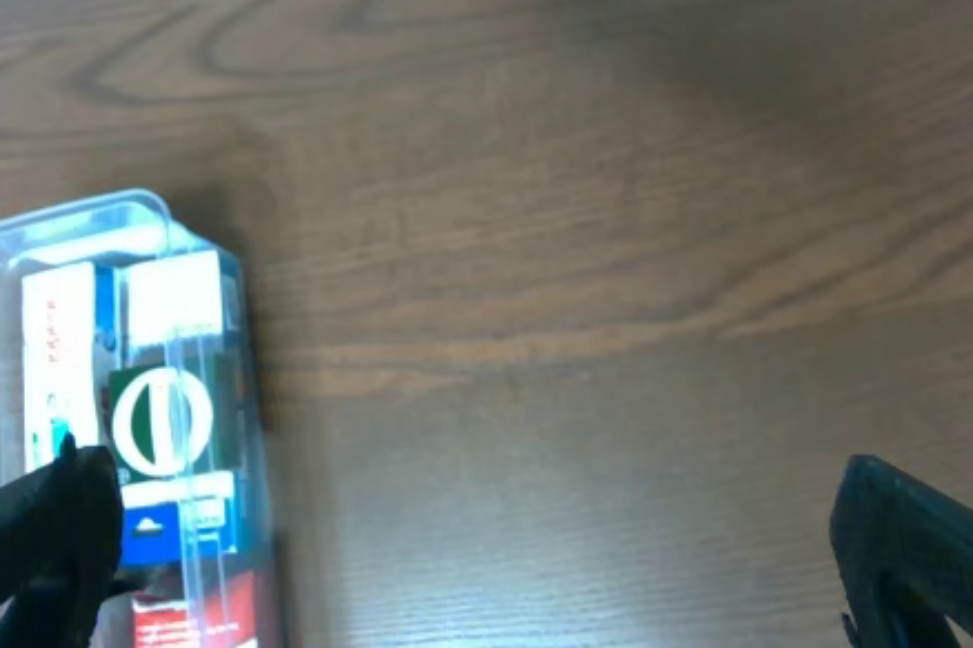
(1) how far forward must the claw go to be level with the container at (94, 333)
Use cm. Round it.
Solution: 27
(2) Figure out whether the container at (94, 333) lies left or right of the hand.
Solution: left
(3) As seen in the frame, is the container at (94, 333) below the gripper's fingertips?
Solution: no
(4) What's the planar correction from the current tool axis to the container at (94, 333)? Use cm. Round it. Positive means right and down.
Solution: (-21, 14)
